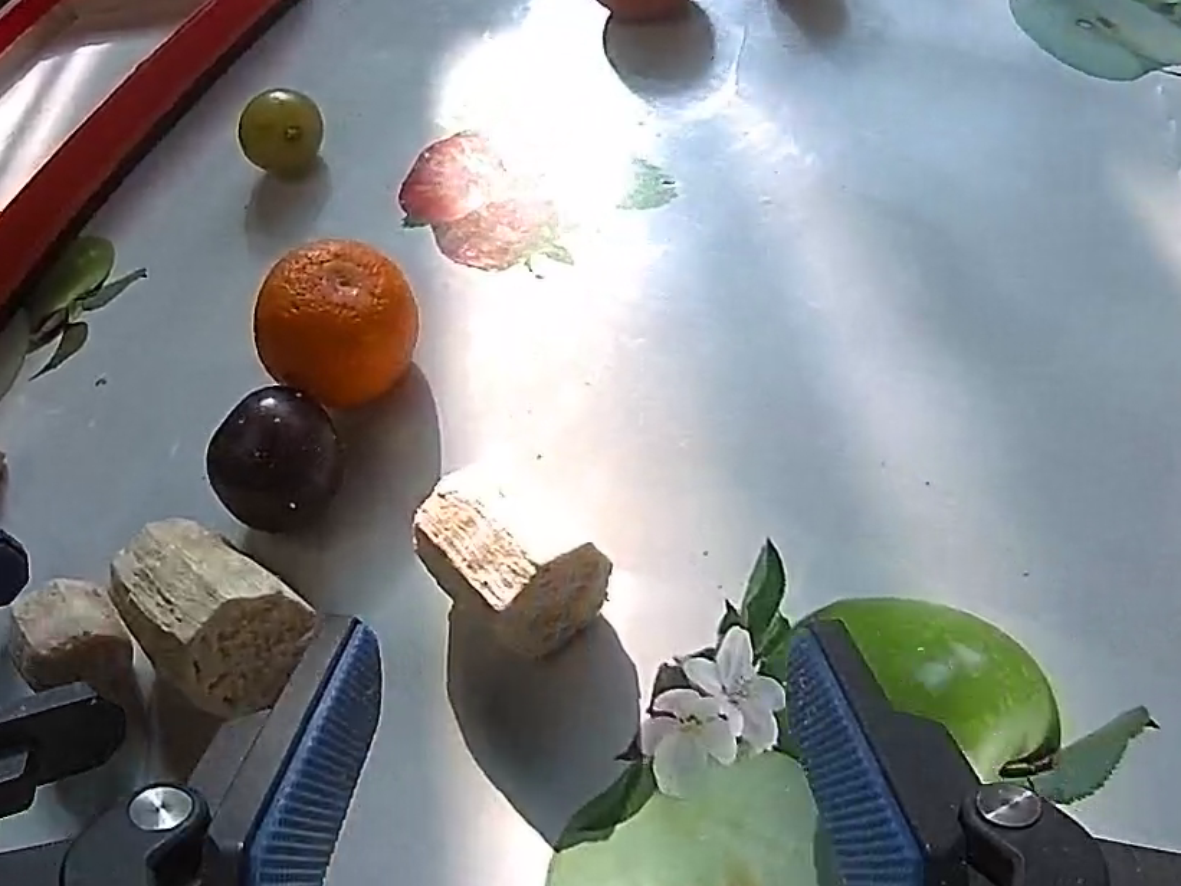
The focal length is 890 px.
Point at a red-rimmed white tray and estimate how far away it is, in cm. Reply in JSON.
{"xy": [32, 120], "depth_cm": 33.4}
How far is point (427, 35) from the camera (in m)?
0.283
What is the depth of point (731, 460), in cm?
16.2
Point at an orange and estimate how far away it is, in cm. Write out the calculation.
Location: (335, 315)
Edge pixels: (335, 240), (335, 407)
Size in the image = 407 − 240 = 167 px
True size ≈ 3.4 cm
Depth = focal length × true size / size in the image = 890 × 3.4 / 167 = 18.1 cm
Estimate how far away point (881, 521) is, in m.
0.148
